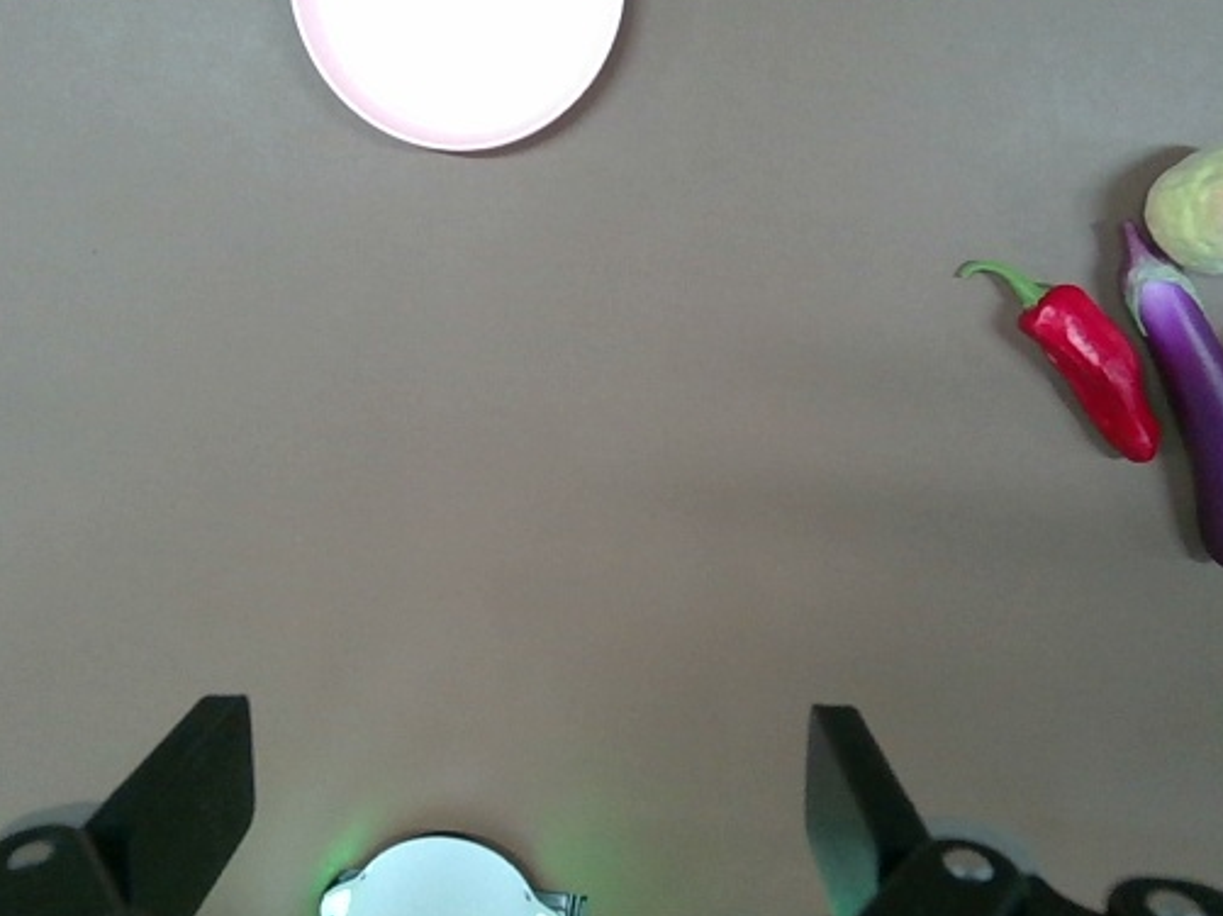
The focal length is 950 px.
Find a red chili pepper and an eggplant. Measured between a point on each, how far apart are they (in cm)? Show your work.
Red chili pepper: at (1082, 342), depth ≈ 58.5 cm
Eggplant: at (1207, 393), depth ≈ 58.8 cm
Gap in the image plane ≈ 8.7 cm
Depth gap = 58.8 - 58.5 = 0.3 cm
Straight-line distance = sqrt(gap in the image plane^2 + depth gap^2) = sqrt(8.7^2 + 0.3^2) = 8.7 cm
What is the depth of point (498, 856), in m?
0.717
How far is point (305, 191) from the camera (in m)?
0.607
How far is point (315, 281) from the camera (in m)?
0.621
